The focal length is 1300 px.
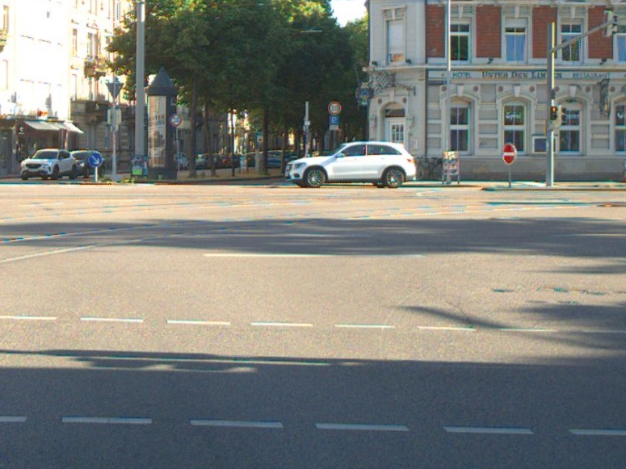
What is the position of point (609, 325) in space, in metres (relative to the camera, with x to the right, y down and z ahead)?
(2.48, 0.72, 11.48)

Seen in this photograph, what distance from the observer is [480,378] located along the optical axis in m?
8.75

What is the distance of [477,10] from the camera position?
5878 centimetres

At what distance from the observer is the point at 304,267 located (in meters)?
15.4

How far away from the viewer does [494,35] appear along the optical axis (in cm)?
5892

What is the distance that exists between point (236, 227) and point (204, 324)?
11093 millimetres

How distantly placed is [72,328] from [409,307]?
135 inches

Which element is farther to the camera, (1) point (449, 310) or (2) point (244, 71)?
(2) point (244, 71)

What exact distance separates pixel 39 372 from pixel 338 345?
2.54m

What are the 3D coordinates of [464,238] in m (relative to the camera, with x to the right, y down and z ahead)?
(2.26, 0.05, 20.22)

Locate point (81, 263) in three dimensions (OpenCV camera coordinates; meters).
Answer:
(-2.70, 0.33, 15.14)

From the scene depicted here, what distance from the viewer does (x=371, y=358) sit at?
30.5ft

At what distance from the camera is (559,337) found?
10.7 meters

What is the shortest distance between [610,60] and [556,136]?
13.2ft

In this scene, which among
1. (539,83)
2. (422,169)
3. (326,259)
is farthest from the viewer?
(539,83)

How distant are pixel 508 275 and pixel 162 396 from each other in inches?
317

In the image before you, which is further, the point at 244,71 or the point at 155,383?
the point at 244,71

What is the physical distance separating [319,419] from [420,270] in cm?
804

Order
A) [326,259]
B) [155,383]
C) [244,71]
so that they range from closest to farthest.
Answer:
1. [155,383]
2. [326,259]
3. [244,71]

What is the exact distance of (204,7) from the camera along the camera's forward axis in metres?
67.8

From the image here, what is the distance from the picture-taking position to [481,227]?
901 inches

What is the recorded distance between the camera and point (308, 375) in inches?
336
